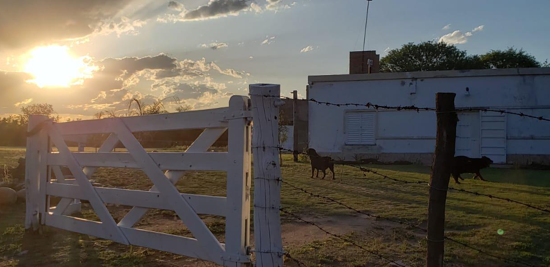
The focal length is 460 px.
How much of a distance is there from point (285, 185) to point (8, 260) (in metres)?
6.83

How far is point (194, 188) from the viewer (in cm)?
1101

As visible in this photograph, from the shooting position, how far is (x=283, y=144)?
29614 mm

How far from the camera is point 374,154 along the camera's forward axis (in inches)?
753

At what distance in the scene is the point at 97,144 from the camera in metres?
23.6

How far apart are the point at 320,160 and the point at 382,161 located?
266 inches

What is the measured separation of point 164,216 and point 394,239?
384cm

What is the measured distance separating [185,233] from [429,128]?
1440cm

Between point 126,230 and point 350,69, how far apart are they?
20.7m

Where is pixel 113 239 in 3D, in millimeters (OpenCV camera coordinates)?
(-1807, 1194, 5161)

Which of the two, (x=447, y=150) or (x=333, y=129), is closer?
(x=447, y=150)

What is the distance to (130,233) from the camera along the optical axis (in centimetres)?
498

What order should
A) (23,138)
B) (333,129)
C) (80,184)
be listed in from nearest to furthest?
(80,184) < (333,129) < (23,138)

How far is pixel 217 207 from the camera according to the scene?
4100 mm

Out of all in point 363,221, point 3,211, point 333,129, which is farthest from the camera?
point 333,129

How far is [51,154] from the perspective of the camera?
647 centimetres

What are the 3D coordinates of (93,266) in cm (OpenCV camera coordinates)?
(-194, 143, 492)

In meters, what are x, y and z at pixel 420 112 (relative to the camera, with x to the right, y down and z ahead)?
(6.06, -0.89, 19.06)

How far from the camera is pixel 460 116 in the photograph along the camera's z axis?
60.2 feet

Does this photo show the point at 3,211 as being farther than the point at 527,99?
No

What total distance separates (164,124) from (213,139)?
66cm

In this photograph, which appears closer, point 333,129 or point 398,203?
point 398,203

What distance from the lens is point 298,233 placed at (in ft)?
20.5
